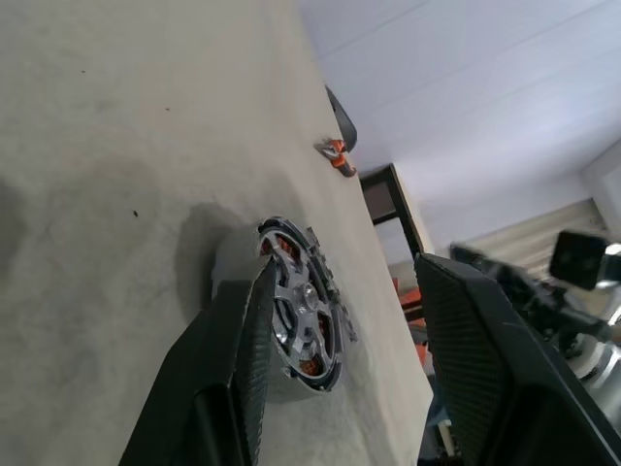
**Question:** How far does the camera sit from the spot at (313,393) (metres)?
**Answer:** roughly 0.166 m

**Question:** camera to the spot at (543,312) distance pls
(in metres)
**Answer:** roughly 0.255 m

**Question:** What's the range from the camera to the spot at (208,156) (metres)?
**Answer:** roughly 0.205 m

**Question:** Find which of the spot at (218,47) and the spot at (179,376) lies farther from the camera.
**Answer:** the spot at (218,47)

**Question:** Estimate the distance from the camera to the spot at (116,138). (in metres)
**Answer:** roughly 0.144 m

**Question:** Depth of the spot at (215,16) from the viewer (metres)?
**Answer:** roughly 0.284 m

